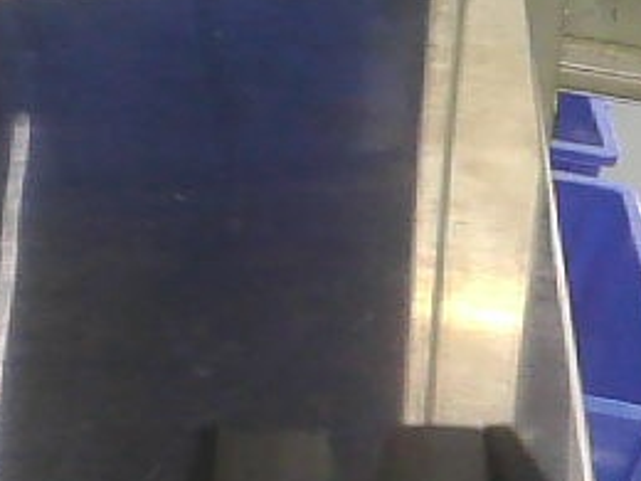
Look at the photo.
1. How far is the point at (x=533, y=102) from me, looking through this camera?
17.4 in.
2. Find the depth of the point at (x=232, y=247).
14.2 in.
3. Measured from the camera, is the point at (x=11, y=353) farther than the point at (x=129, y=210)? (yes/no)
No.
